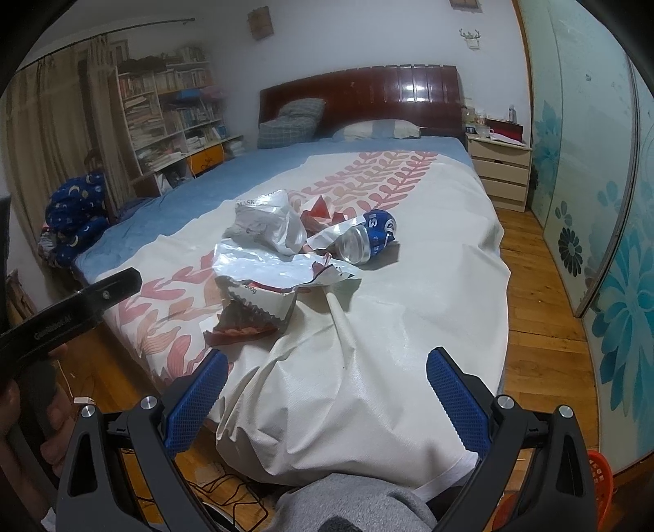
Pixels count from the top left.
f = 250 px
Calculate the distance from point column 280, row 94 to point column 361, row 225. Measure in m. Tell me briefly. -> Roughly 2.45 m in a straight line.
Depth-wise, point column 211, row 86 or point column 361, row 225: which comes first? Answer in a sentence. -> That's point column 361, row 225.
What's the spatial distance between point column 211, row 86 and point column 367, row 229, in m? Answer in a sentence. -> I'd say 3.00 m.
How far back from the lens is point column 412, row 109, in m? Tell me briefly. -> 1.57 m.
